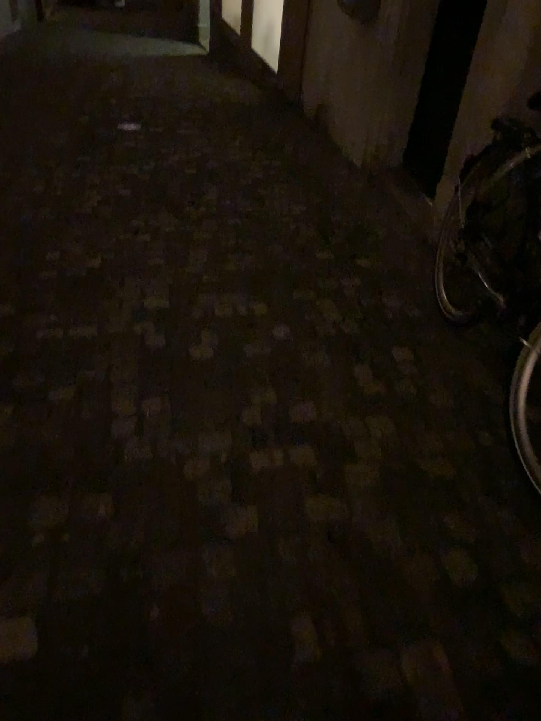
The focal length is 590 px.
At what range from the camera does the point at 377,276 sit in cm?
274

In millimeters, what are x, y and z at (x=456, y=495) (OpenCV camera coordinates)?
(502, 383, 1594)

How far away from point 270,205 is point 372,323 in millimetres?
1434

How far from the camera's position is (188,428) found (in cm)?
177

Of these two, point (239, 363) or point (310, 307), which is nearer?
point (239, 363)

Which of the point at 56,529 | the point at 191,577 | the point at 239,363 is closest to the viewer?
the point at 191,577

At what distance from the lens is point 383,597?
52.0 inches

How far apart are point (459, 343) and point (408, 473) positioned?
790mm

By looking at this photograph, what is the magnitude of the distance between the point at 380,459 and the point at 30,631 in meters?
0.98

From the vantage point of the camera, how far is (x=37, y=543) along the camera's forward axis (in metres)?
1.42

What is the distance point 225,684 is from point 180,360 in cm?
111

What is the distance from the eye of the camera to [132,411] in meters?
1.81

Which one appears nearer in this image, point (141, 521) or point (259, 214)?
point (141, 521)

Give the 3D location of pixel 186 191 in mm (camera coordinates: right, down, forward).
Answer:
(-508, -982, 3619)

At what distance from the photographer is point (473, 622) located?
1.27 m

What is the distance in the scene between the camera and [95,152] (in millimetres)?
4324

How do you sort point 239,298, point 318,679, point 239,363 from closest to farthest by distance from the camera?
point 318,679 → point 239,363 → point 239,298

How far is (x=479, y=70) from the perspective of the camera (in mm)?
2420

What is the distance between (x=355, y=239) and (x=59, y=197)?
68.9 inches

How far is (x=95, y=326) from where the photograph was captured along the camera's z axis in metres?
2.24

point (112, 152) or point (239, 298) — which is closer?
point (239, 298)

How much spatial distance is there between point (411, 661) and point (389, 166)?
341cm

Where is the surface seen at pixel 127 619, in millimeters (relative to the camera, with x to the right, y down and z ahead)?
(-300, 562, 1251)
